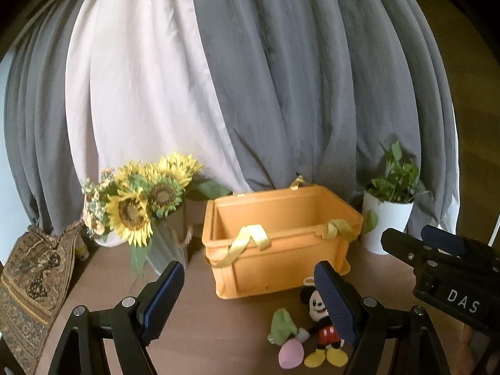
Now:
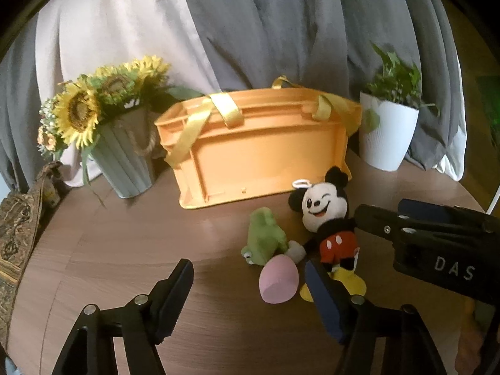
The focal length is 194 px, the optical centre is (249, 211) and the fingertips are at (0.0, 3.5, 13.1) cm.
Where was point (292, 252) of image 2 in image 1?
[301, 335]
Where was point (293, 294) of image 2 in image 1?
[300, 363]
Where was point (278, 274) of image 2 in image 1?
[290, 351]
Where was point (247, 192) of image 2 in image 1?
[269, 288]
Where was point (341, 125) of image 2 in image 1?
[344, 239]
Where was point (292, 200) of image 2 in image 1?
[303, 295]
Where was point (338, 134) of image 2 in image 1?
[341, 245]
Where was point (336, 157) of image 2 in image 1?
[337, 262]
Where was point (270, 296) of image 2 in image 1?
[285, 364]
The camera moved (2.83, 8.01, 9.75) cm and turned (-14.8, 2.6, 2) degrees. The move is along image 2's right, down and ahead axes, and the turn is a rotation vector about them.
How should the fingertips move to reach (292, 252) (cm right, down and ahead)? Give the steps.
Match in image 1: (301, 335)
Lens distortion: too large to triangulate
Estimated depth ≈ 20.4 cm
Right of the camera ≈ 4.8 cm
Down from the camera ≈ 4.5 cm
From the fingertips = (right, down, depth) - fingertips = (4.8, 4.5, 20.4) - (0.0, 3.5, 13.1) = (4.8, 1.0, 7.3) cm
Would closing now pinch that exact spot? no
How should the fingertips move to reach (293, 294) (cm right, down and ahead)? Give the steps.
Match in image 1: (300, 363)
Lens distortion: too large to triangulate
Estimated depth ≈ 16.4 cm
Right of the camera ≈ 4.1 cm
Down from the camera ≈ 7.7 cm
From the fingertips = (right, down, depth) - fingertips = (4.1, 7.7, 16.4) - (0.0, 3.5, 13.1) = (4.1, 4.2, 3.3) cm
Would closing now pinch that exact spot? no
